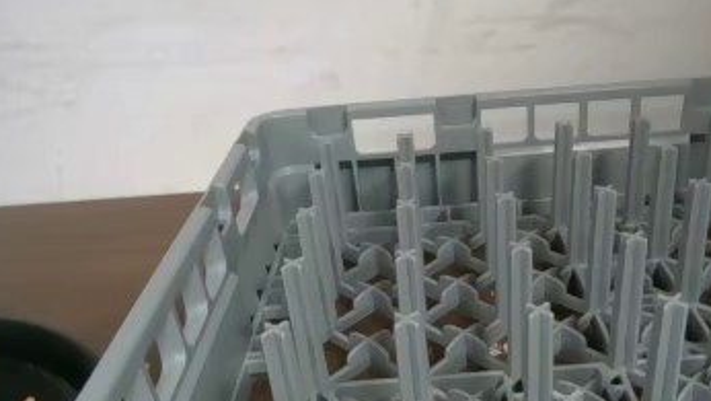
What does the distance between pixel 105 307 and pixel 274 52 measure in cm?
25.5

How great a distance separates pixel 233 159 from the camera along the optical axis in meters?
0.429

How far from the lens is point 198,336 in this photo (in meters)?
0.326

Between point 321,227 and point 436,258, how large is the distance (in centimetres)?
8.1

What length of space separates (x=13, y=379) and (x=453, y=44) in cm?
41.1

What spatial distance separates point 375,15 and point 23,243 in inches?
14.09

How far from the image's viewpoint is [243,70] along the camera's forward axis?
60.8cm

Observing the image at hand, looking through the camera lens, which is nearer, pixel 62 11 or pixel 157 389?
pixel 157 389

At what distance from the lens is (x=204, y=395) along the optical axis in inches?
12.42

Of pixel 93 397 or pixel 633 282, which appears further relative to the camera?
pixel 633 282

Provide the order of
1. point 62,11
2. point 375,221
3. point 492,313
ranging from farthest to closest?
point 62,11
point 375,221
point 492,313

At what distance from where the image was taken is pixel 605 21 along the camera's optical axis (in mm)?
561

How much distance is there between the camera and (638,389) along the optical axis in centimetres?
31.6

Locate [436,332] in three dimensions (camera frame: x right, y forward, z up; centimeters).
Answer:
(4.7, 37.5, -7.5)

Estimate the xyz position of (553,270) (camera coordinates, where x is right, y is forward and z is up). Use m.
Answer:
(0.131, 0.428, -0.046)

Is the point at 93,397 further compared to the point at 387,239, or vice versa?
the point at 387,239

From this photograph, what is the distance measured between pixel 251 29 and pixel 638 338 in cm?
41.3

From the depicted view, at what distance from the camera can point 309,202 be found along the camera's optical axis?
0.518 metres

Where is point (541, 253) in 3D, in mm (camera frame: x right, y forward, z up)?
(130, 452, -37)

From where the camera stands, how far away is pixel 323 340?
1.279 ft

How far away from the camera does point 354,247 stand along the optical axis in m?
0.485

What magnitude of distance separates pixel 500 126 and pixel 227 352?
280 mm

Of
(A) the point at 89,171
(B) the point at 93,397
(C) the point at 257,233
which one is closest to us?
(B) the point at 93,397
